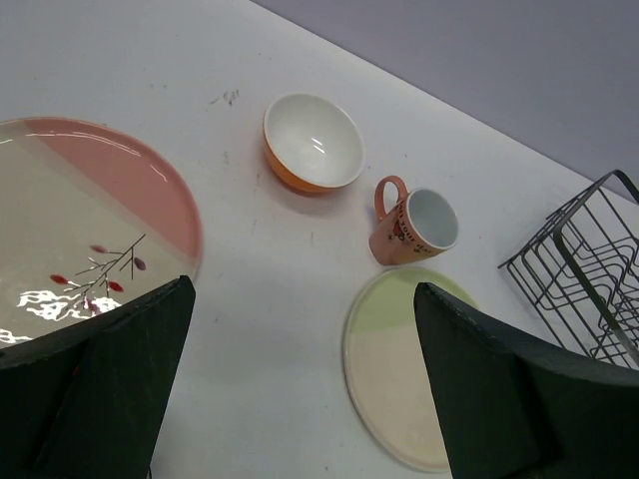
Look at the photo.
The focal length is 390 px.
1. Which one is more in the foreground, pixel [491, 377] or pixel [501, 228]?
Closer: pixel [491, 377]
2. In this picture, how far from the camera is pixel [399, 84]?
Looks like 23.4 in.
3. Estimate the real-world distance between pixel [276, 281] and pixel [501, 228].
Around 14.6 in.
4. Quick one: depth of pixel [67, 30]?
15.2 in, roughly.
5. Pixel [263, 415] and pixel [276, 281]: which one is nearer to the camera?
Pixel [263, 415], it seems.
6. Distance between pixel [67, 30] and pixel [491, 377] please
19.0 in or so.
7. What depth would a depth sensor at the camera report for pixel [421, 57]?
Depth: 22.3 in.
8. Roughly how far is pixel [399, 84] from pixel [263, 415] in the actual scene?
Just about 19.7 in.
